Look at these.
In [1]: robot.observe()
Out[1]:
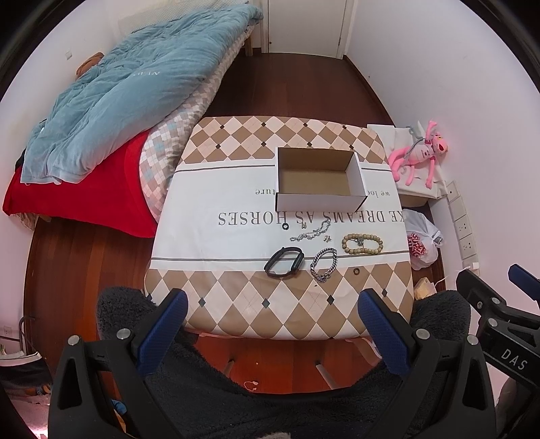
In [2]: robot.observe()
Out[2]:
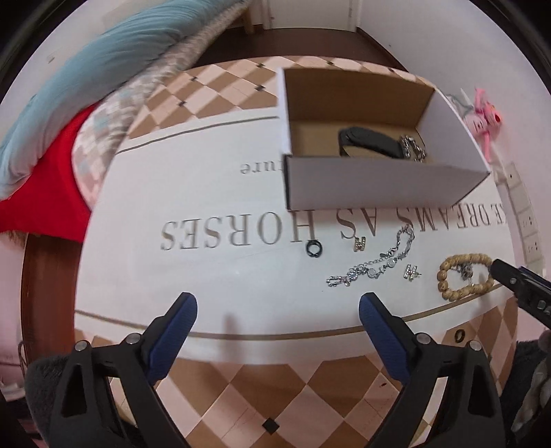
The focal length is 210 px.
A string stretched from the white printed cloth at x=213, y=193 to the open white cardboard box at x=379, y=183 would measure 14.4 cm.
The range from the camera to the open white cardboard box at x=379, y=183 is 13.4 cm.
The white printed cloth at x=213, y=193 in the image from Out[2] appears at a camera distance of 19.1 cm.
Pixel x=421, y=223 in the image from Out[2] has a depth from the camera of 16.6 cm.
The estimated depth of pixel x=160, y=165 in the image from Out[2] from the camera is 21.1 cm.
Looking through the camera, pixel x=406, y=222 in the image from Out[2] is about 16.7 cm away.
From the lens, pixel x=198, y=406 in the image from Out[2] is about 12.6 cm away.
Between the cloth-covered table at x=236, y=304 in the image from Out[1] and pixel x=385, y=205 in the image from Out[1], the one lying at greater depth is pixel x=385, y=205 in the image from Out[1].
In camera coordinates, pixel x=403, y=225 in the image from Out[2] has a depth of 16.7 cm.
